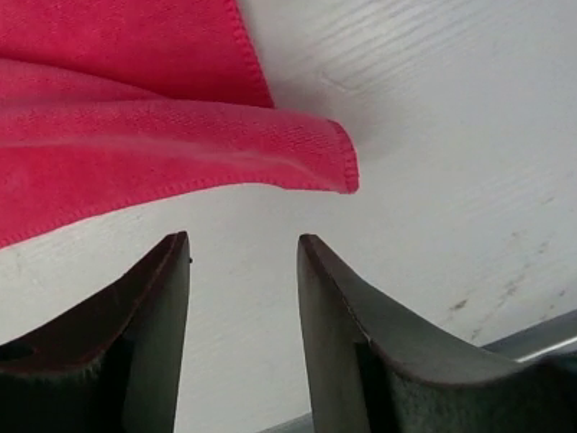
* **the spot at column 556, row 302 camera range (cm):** 29.0
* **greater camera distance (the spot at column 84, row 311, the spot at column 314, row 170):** spot at column 314, row 170
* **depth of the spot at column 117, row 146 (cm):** 23.0
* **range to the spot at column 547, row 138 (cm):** 24.6
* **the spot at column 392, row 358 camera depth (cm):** 7.1
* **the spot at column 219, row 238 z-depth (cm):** 26.5
